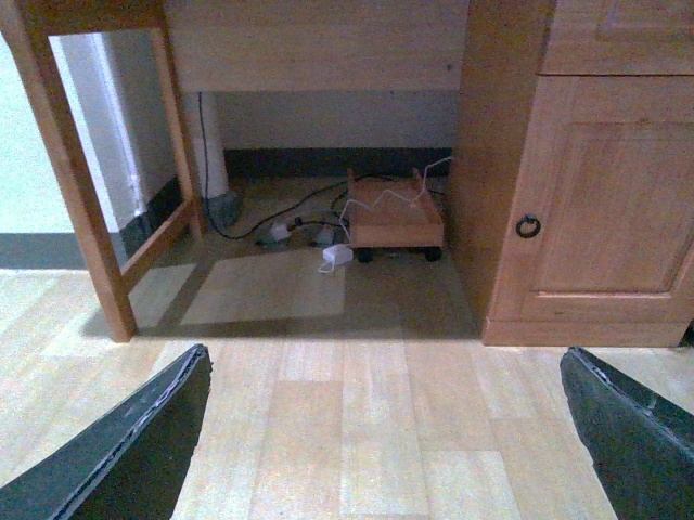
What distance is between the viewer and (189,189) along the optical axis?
1229mm

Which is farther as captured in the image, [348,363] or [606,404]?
[348,363]

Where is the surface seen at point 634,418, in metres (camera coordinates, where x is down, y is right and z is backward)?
(0.028, 0.052, -0.077)

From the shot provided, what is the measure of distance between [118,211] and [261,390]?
0.612 m

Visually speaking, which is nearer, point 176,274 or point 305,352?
point 305,352

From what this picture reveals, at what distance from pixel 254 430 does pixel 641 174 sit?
0.781 m

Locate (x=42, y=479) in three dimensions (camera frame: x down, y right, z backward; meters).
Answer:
(0.031, -0.045, -0.063)

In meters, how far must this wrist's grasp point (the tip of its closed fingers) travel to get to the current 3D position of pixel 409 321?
0.899

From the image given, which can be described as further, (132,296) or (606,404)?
(132,296)

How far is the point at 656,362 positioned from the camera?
2.800 feet

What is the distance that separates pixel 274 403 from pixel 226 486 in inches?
6.63

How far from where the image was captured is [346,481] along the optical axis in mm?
648

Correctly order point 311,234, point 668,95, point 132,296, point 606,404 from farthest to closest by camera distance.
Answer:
point 311,234 → point 132,296 → point 668,95 → point 606,404

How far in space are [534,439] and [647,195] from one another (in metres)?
0.458

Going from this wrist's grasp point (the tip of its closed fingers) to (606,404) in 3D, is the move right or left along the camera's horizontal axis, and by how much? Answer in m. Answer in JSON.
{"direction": "right", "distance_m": 0.043}

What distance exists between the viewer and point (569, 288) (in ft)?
2.733

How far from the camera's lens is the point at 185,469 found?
88 millimetres

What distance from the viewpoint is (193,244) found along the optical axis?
1280 millimetres

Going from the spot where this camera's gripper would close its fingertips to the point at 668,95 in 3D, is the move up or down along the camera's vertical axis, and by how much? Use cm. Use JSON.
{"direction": "up", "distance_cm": 28.1}

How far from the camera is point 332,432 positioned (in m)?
0.725

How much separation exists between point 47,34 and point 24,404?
0.628m

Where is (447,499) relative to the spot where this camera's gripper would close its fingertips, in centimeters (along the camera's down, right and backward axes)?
(31.8, 13.7, -52.1)

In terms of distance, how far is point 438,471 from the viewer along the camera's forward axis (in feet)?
2.165

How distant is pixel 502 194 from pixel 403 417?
0.440 meters

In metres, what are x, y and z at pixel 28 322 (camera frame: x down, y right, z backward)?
(0.129, -0.717, -0.962)

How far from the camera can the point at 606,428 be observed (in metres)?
0.084

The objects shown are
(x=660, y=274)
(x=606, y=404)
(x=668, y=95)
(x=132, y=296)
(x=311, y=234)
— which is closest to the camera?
(x=606, y=404)
